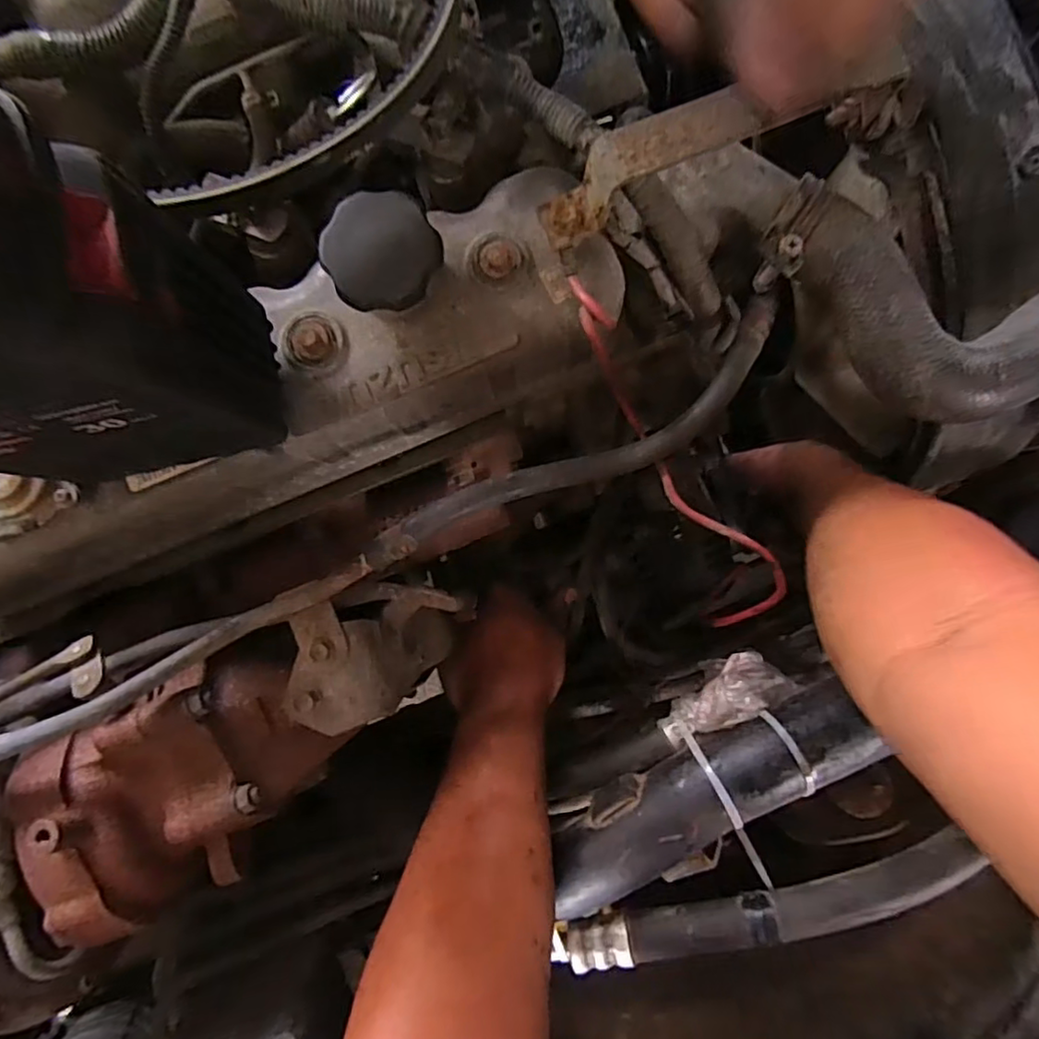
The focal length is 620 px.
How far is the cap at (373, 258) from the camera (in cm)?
30.8
